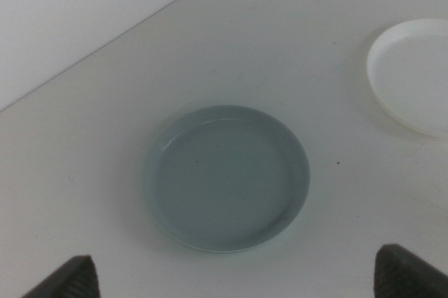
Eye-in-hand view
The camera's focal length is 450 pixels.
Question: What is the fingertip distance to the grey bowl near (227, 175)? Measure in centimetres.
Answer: 41.2 cm

